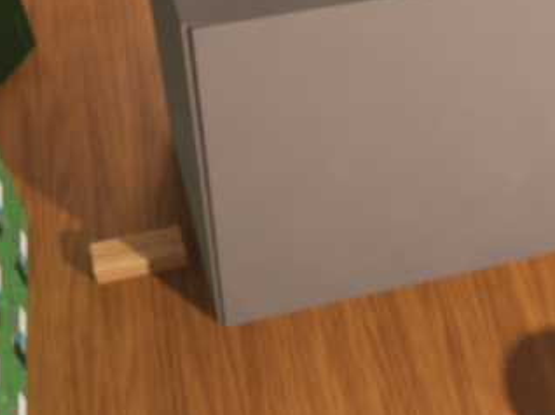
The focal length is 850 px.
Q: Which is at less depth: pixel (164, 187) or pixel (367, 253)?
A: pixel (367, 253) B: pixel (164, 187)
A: A: pixel (367, 253)
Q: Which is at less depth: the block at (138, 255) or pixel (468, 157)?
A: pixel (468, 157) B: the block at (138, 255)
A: A: pixel (468, 157)
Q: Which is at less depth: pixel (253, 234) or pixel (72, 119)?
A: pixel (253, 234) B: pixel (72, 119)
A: A: pixel (253, 234)
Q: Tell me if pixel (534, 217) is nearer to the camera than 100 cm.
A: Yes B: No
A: A: Yes
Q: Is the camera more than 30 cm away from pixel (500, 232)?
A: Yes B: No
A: A: Yes
